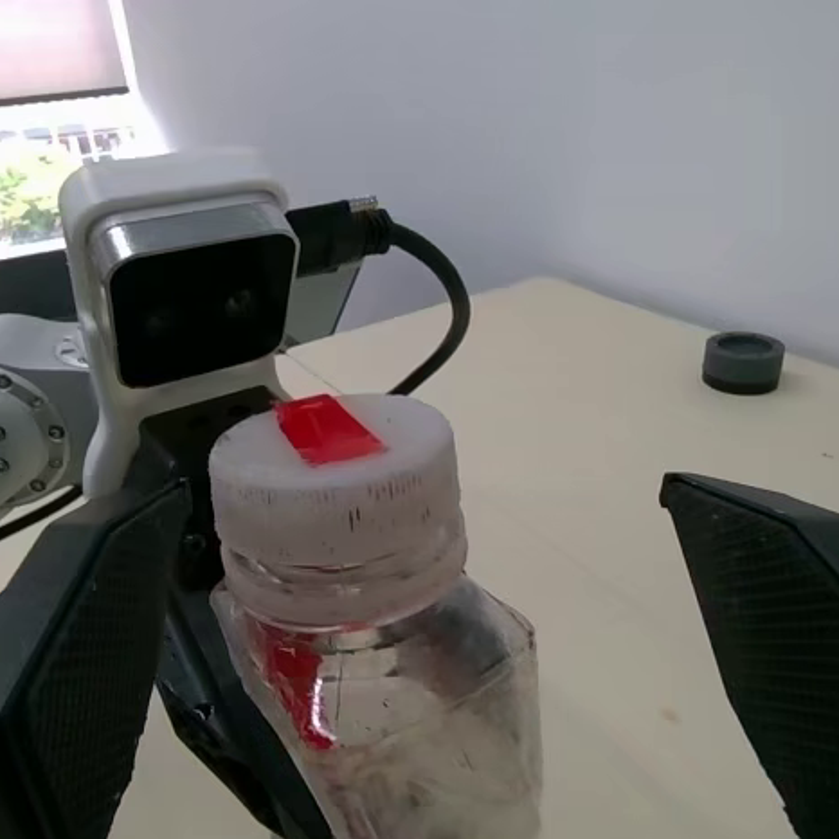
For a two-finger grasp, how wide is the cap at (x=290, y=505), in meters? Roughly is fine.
0.04 meters
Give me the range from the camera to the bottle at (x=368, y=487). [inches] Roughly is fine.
4 inches
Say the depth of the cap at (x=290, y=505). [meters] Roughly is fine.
0.10 meters
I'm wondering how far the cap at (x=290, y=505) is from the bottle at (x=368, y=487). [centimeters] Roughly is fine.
1 centimeter
